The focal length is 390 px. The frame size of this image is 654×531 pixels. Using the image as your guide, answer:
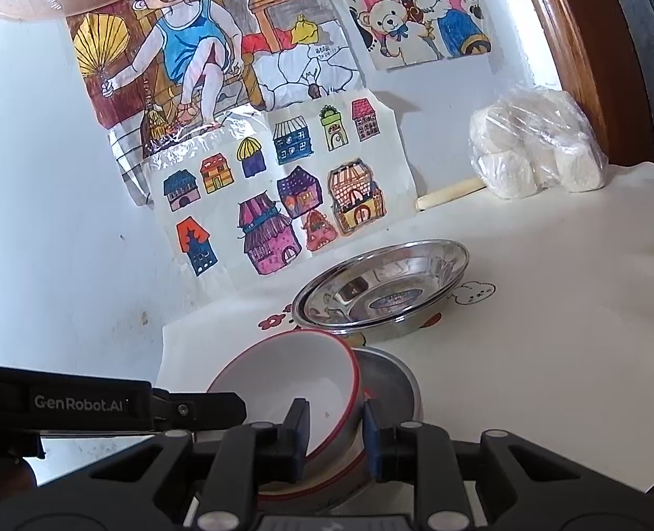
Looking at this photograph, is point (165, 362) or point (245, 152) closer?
point (165, 362)

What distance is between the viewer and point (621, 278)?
0.264 metres

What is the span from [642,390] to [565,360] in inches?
2.32

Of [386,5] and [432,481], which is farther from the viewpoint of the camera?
[386,5]

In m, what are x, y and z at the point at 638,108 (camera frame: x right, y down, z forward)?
(0.624, -0.346, 0.564)

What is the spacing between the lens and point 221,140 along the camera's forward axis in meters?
0.513

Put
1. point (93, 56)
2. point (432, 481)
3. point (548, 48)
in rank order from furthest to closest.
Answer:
point (548, 48) → point (93, 56) → point (432, 481)

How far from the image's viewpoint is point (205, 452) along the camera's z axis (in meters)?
0.081

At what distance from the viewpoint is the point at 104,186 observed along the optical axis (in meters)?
0.476

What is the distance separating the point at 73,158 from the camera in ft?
1.481

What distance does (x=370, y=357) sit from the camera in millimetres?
189

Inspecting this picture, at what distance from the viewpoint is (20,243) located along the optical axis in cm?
44.6

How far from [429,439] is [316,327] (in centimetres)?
23.2

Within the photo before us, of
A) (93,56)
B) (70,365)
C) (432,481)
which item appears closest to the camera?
(432,481)

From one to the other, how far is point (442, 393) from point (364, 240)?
35.1cm

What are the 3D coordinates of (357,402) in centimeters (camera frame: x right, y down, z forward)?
(1.1, 4.9, 13.4)

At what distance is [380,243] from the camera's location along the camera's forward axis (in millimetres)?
537

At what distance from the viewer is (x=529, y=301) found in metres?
0.290

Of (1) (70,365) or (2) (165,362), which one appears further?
(1) (70,365)

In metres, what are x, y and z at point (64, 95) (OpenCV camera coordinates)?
(-0.366, -0.254, 0.425)

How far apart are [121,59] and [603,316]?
2.035ft

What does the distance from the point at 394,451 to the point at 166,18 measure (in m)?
0.590

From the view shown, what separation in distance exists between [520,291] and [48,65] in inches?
25.87
